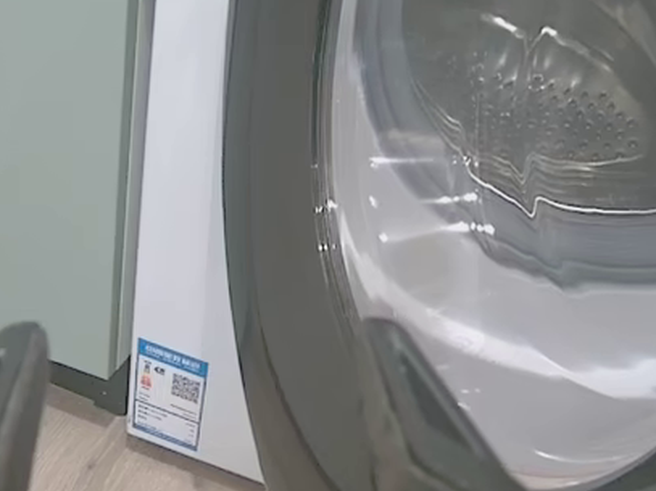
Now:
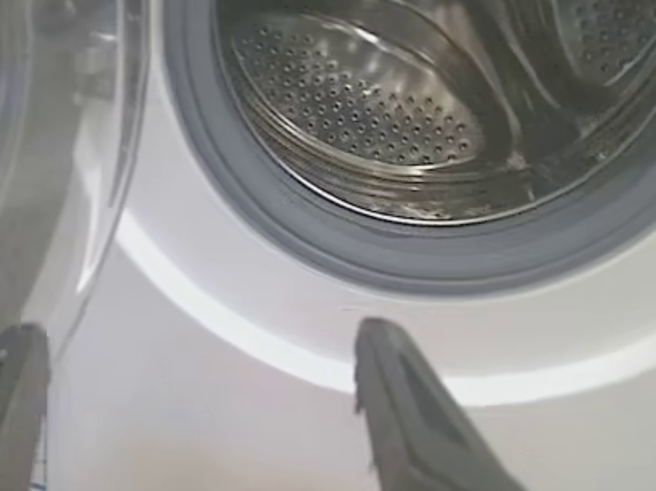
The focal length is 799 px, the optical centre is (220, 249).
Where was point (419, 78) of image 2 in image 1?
[595, 74]
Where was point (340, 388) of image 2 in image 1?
[501, 372]
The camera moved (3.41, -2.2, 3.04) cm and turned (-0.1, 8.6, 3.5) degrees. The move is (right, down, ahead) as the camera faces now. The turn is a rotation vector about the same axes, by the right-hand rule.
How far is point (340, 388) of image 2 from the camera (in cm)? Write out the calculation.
Match in image 1: (501, 372)
Lens distortion: small
Corrected for the turn = (501, 372) rotated by (0.1, -8.6, -3.5) degrees = (379, 353)
Shift in x = 379 - 340 = 39 px
Pixels from centre = 379 - 220 = 159 px
Depth = (focal length * move right - pixels from centre * move ahead) / shift = (799 * 3.41 - 159 * 3.04) / 39 = (2724.59 - 483.36) / 39 = 2241.23 / 39 = 57.5 cm
